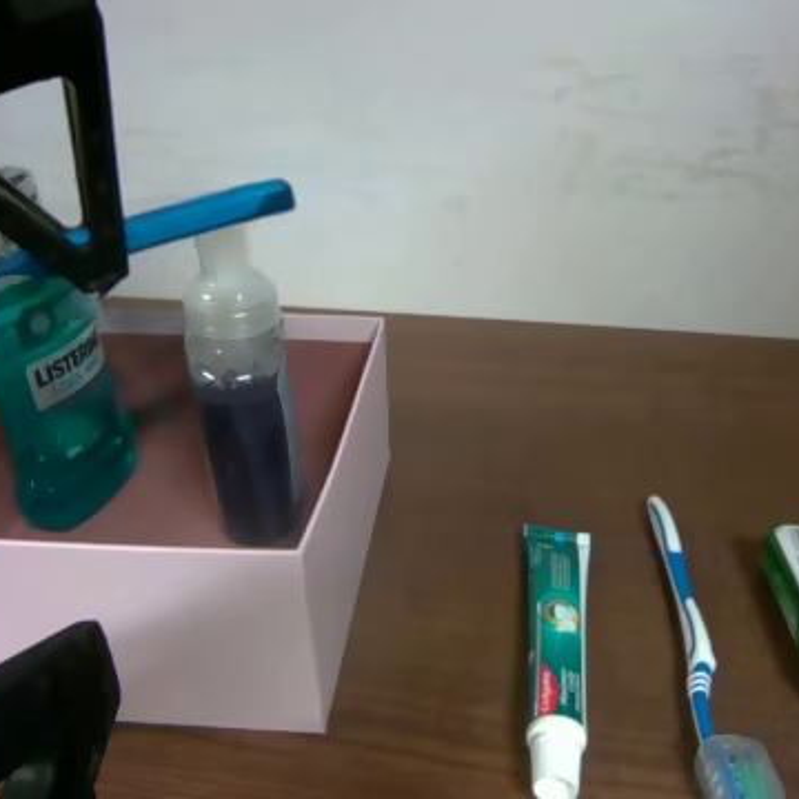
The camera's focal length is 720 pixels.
[request] If you cut the picture in two and binned the half with the toothpaste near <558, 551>, which half, left or right, did you bin?
[reply] Right.
[request] Sliding a ruler held flat across the picture from its top edge downward, which of the toothpaste or the bottle near <231, 298> does the ruler reach first?
[reply] The bottle.
[request] Between the toothpaste and the image centre, which has the larger pixel x-coordinate, the object or the centre?
[reply] The object.
[request] Would shoving the bottle near <231, 298> rightward bring it closer to the middle of the picture?
[reply] Yes.
